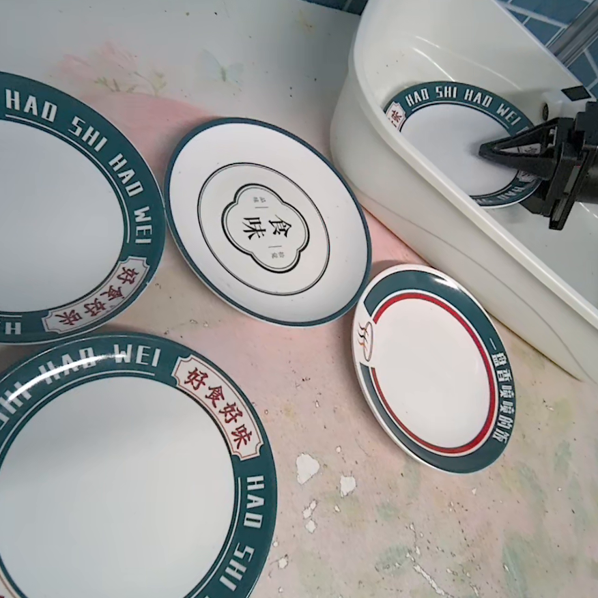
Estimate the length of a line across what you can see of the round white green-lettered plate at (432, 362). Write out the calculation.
True size ~ 17.9 cm
Opposite edges: (379, 275), (489, 464)
Size in the image = sqrt((489 - 379)**2 + (464 - 275)**2) = 219 px
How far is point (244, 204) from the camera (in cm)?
37.6
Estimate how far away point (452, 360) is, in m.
0.43
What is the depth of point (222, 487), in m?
0.30
